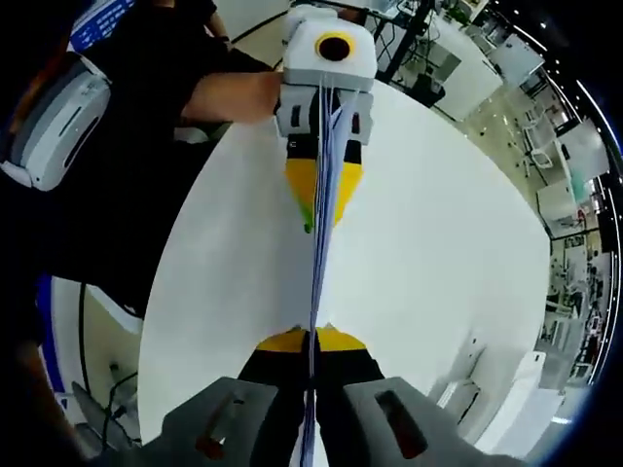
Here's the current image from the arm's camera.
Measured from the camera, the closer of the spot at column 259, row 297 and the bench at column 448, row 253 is the spot at column 259, row 297.
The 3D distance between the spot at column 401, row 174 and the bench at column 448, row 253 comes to 165 mm.
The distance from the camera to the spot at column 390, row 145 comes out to 327 mm.
